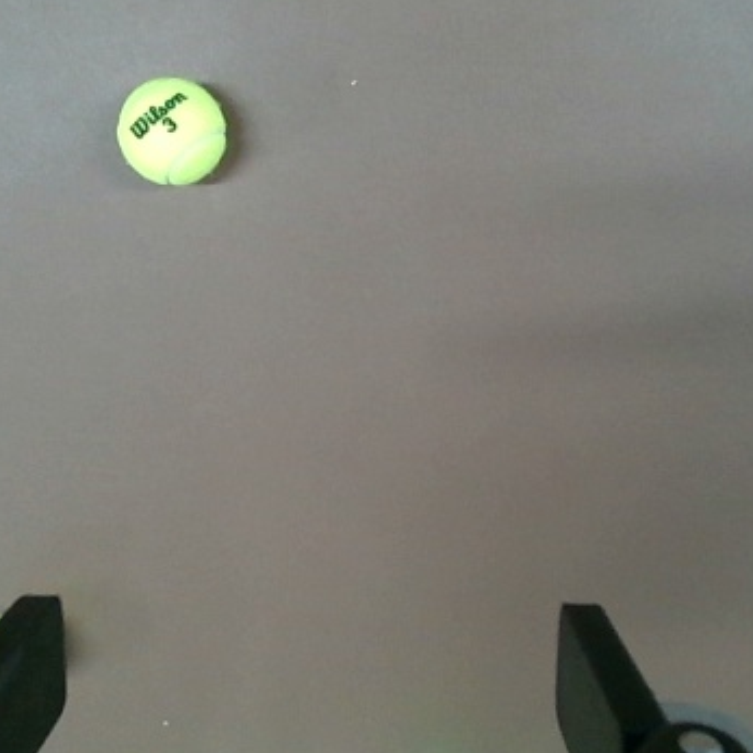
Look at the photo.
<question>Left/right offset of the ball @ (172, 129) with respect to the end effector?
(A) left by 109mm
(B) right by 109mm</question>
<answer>A</answer>
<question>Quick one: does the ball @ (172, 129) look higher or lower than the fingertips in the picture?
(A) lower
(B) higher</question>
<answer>B</answer>
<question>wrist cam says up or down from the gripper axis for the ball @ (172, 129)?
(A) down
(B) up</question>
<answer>B</answer>
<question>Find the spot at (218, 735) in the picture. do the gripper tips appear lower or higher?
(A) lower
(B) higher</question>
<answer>B</answer>
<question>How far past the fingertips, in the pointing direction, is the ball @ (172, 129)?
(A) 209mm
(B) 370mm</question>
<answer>B</answer>
